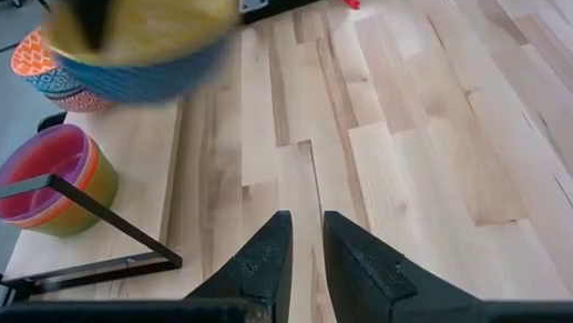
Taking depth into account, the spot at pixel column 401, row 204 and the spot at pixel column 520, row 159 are 0.12 m apart.
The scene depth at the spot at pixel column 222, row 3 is 0.24 m.
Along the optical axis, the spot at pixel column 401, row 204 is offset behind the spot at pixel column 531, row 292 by 0.07 m.
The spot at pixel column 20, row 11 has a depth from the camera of 3.52 m.
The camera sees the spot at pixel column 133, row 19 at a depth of 0.25 m.
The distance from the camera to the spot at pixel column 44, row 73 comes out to 0.41 m.
